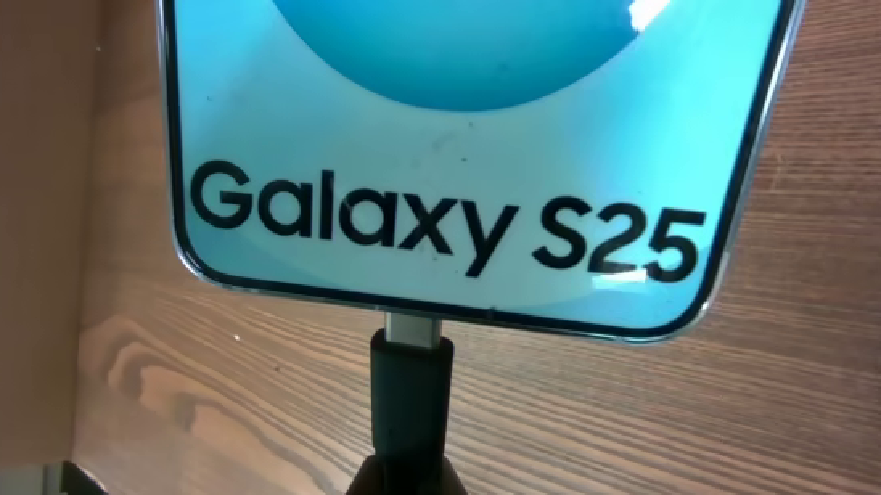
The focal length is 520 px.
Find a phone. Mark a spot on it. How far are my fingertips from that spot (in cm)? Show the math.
Where the fingertips would meet: pixel (407, 479), depth ~ 9.5 cm
Phone: pixel (457, 159), depth ~ 5.9 cm
Forward = object depth - fingertip depth = 5.9 - 9.5 = -3.6 cm
Right of the fingertips ~ 0.6 cm
Down from the fingertips ~ -4.9 cm
Distance = sqrt(forward**2 + right**2 + down**2) = sqrt((-3.6)**2 + 0.6**2 + (-4.9)**2) = 6.1 cm
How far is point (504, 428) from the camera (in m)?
0.321
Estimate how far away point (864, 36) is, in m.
0.222
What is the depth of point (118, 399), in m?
0.669
